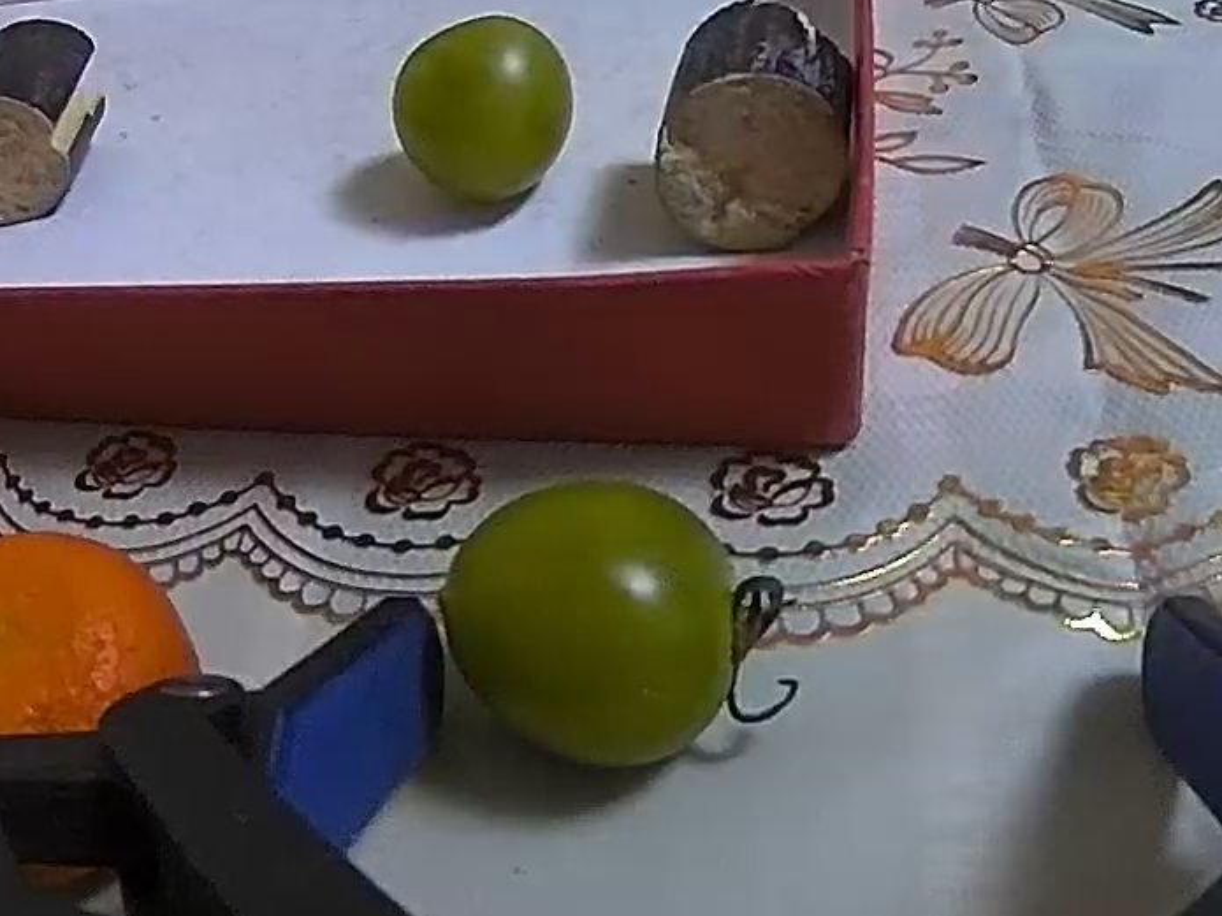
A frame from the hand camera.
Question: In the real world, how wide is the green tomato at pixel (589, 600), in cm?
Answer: I'd put it at 3.0 cm.

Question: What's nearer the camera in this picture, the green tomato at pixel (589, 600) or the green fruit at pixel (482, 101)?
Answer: The green tomato, I think.

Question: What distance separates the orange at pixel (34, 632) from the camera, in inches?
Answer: The orange at pixel (34, 632) sits about 5.1 in away.

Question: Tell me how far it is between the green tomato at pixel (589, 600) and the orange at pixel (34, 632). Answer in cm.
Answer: Estimated: 6.9 cm.

